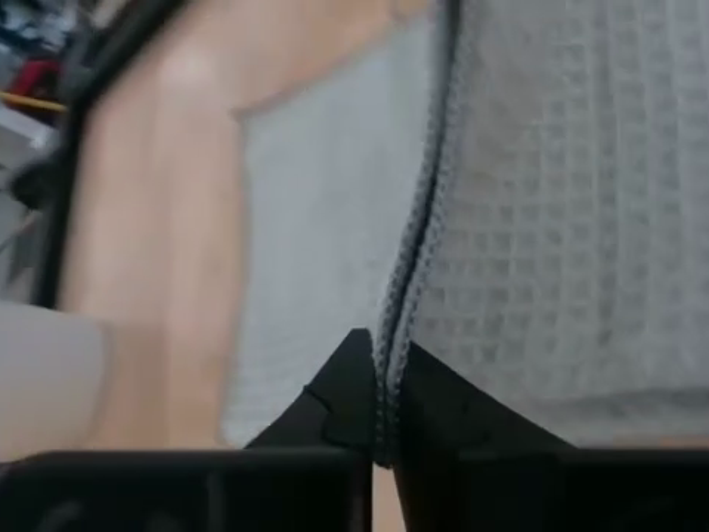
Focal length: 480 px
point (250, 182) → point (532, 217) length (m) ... 0.161
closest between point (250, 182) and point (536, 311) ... point (536, 311)
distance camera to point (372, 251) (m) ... 0.194
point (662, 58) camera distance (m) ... 0.144
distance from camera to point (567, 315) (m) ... 0.140
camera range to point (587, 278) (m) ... 0.140
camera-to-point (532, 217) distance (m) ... 0.154
